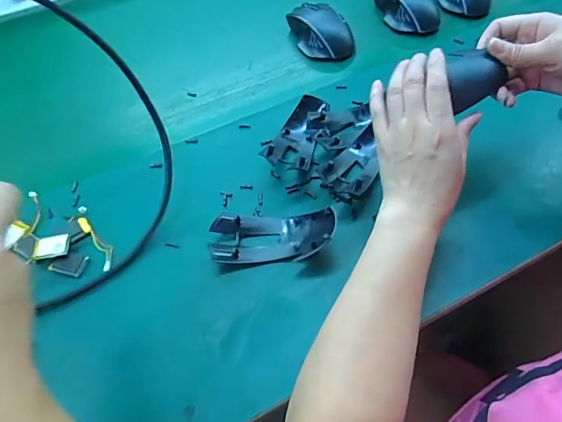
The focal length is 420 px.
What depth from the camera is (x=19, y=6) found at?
2.250 ft

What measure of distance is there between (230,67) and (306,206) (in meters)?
0.263

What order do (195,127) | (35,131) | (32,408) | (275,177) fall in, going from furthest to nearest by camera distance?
1. (35,131)
2. (195,127)
3. (275,177)
4. (32,408)

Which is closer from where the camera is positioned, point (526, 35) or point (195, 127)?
point (526, 35)

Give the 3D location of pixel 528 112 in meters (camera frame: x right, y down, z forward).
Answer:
(0.284, -0.113, 0.451)

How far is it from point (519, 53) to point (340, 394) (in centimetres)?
31.0

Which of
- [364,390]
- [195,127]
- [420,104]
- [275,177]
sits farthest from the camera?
[195,127]

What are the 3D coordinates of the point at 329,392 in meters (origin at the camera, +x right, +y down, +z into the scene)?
(0.034, 0.120, 0.285)

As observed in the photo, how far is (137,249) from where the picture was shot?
0.419 metres

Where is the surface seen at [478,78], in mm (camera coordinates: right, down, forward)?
(172, -115, 344)

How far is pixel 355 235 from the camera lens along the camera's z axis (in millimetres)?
402

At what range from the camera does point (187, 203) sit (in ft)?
1.462

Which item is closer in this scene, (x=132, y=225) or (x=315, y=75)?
(x=132, y=225)

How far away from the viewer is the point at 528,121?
449mm

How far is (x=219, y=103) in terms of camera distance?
53.1cm

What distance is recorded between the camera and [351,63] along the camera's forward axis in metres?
0.538

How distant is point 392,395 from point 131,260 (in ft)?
0.868

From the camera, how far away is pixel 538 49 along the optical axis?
32.7 cm

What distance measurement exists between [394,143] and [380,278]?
0.365 feet

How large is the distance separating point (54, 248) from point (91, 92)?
26.3 cm

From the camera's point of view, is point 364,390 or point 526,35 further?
point 526,35

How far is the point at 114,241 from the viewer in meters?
0.428

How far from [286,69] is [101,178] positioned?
0.864 feet
